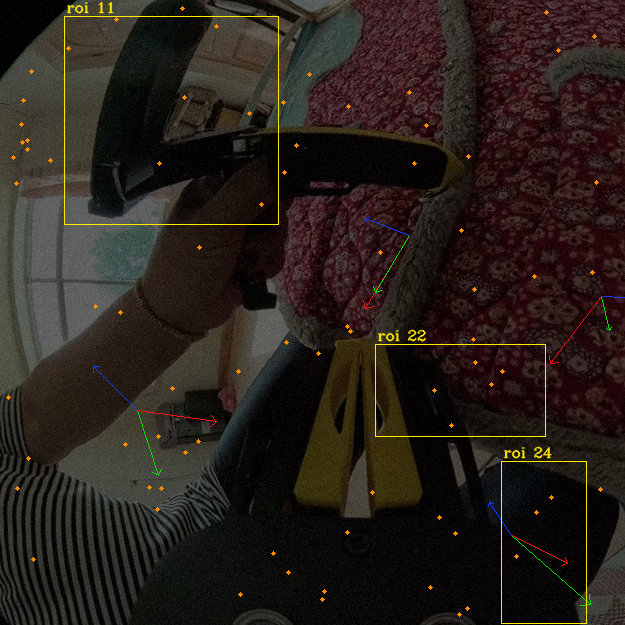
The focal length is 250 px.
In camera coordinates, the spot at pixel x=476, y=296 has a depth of 14 cm.
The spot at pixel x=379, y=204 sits 21 cm from the camera.
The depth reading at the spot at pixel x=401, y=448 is 6 cm.
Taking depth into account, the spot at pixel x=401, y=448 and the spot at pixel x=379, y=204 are 21 cm apart.
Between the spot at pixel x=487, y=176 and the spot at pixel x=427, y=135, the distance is 8 cm.
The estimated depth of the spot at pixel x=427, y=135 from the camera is 19 cm.
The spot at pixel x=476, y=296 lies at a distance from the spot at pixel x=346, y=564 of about 15 cm.
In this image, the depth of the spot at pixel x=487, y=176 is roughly 14 cm.
